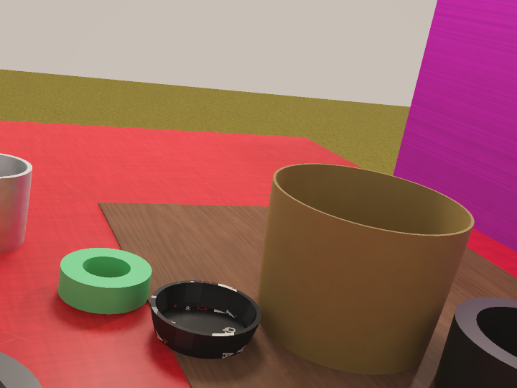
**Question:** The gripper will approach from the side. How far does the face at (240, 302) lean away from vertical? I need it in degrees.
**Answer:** roughly 12°

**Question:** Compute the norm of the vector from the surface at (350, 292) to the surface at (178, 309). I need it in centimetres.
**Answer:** roughly 12 centimetres

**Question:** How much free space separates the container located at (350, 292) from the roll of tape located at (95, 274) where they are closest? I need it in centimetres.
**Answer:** roughly 7 centimetres

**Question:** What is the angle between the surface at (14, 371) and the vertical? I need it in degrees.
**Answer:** roughly 90°

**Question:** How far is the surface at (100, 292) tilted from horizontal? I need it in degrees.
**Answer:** roughly 90°

